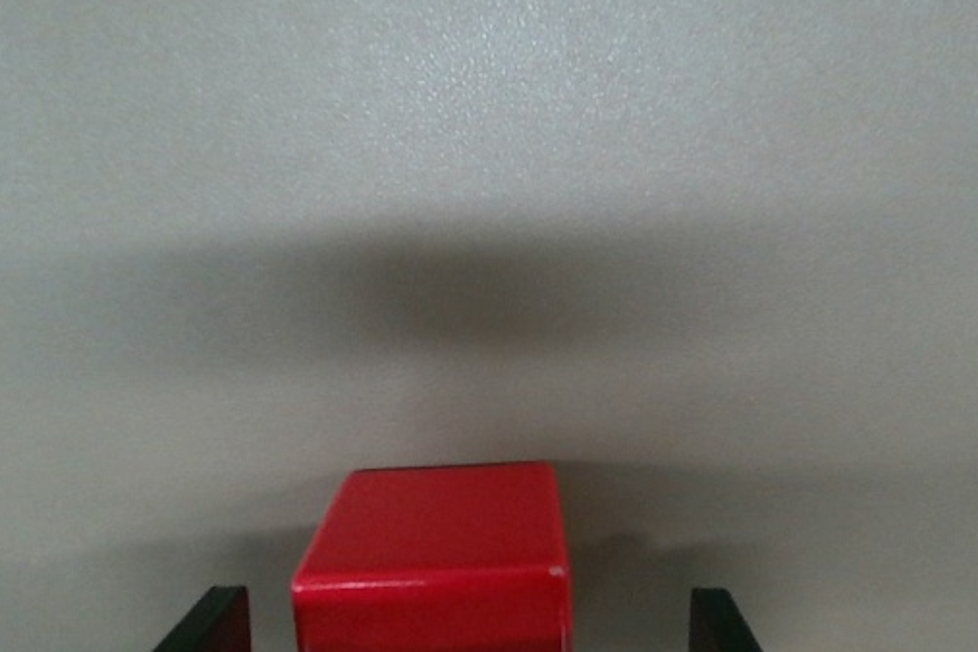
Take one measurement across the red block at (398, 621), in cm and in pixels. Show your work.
True size ≈ 4.8 cm
Endpoints: (298, 623), (570, 619)
Size in pixels = √((570 − 298)² + (623 − 619)²) = 272 px
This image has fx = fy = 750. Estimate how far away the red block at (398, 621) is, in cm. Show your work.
Depth = focal length × true size / size in pixels = 750 × 4.8 / 272 = 13.2 cm
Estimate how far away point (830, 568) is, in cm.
18.3
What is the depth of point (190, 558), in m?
0.179
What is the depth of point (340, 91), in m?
0.159
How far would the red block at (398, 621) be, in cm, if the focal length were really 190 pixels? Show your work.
Depth = focal length × true size / size in pixels = 190 × 4.8 / 272 = 3.4 cm
